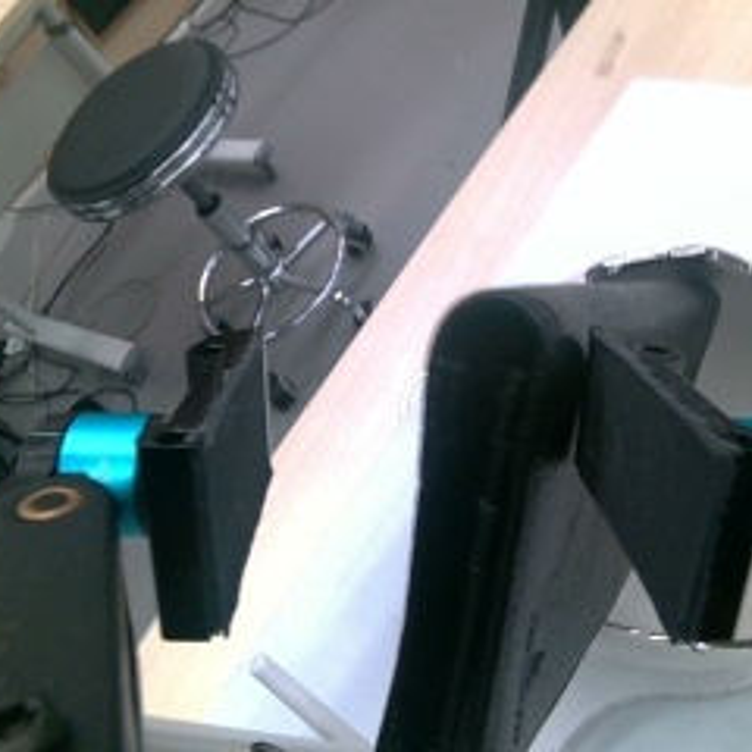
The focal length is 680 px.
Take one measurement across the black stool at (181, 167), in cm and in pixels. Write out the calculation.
Real size ≈ 51.5 cm
Endpoints: (99, 85), (318, 304)
Apparent size = √((318 - 99)² + (304 - 85)²) = 310 px
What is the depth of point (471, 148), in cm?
138.6
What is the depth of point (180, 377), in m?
1.416
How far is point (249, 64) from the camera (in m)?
1.941
